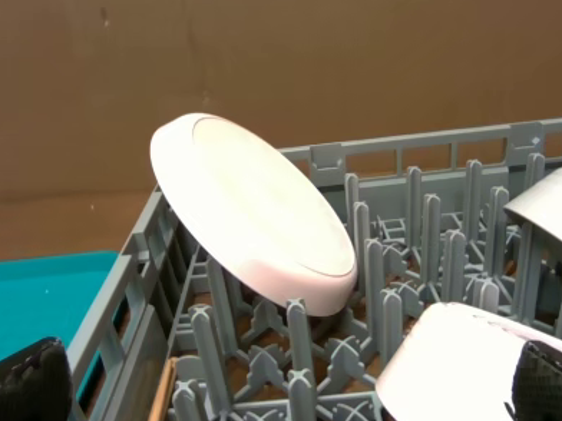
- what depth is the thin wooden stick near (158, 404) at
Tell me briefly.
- Looks like 0.296 meters.
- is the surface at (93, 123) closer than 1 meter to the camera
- yes
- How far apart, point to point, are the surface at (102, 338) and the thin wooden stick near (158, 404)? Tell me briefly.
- Close to 0.071 meters.
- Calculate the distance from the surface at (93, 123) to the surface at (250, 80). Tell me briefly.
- Straight line: 0.217 meters.
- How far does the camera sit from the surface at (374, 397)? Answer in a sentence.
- It's roughly 0.287 meters from the lens.
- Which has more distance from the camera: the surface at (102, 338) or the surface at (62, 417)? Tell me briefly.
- The surface at (102, 338).
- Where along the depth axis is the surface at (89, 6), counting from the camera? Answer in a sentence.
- The depth is 0.543 meters.
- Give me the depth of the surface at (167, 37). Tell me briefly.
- 0.554 meters or so.
